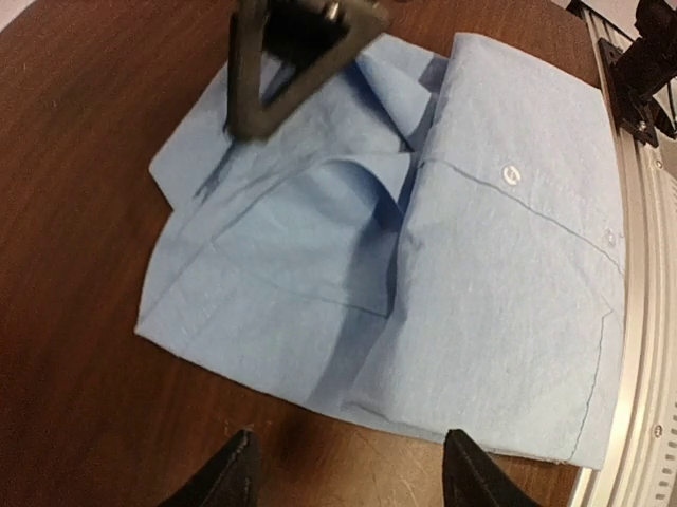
Give the depth of pixel (482, 445) relative to the camera. Use inches. Tell me briefly. About 5.2 inches.
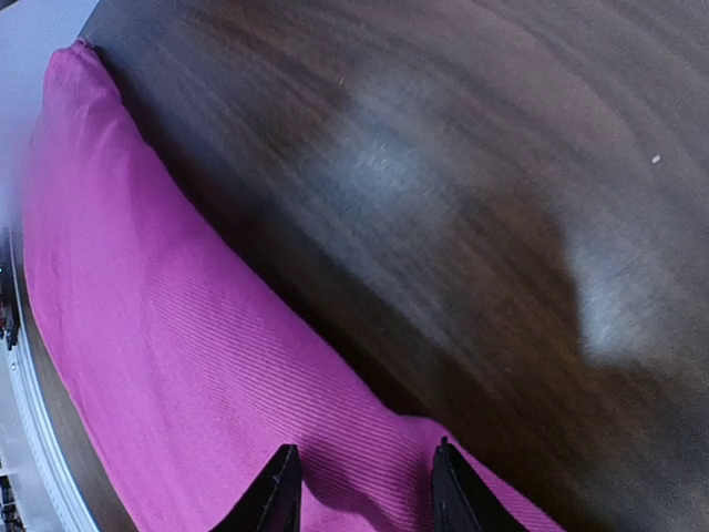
Give the depth of pixel (294, 497) relative to the camera. Use inches. Tell me briefly. About 3.2 inches.
